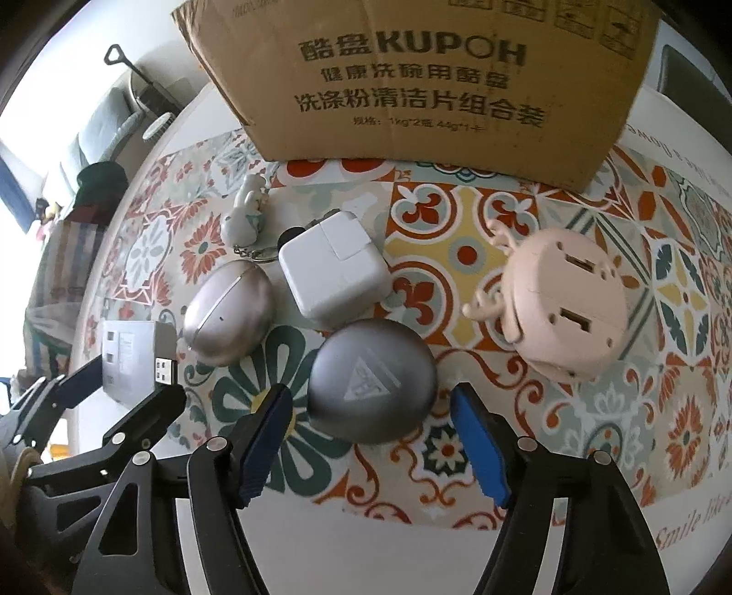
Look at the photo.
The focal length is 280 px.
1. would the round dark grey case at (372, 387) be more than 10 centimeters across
Nope
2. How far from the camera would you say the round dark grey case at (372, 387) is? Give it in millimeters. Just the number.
105
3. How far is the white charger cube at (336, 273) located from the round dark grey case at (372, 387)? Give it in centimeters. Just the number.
5.0
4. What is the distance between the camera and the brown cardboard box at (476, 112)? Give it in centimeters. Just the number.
10.6
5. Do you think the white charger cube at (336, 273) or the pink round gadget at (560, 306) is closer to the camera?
pink round gadget
